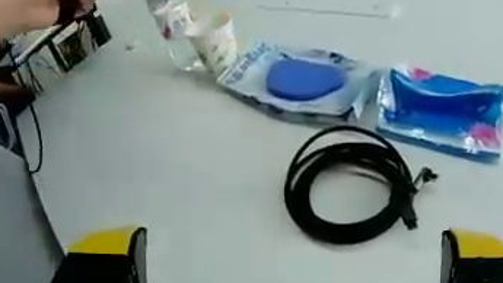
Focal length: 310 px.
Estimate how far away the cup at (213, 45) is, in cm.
44.3
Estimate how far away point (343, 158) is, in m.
0.277
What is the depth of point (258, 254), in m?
0.226
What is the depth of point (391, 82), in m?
0.307
